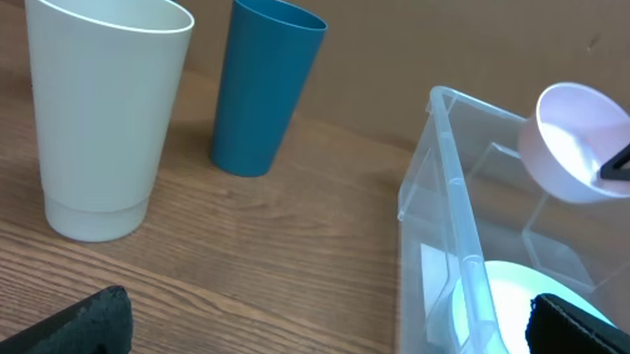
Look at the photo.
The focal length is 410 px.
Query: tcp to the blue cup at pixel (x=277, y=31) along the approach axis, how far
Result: Roughly 280 millimetres ahead of the tips.
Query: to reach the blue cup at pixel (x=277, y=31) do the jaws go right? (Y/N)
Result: N
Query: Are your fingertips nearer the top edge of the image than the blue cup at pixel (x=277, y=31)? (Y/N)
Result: N.
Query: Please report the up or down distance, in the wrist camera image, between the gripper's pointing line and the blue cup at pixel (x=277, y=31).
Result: Roughly 23 millimetres up.
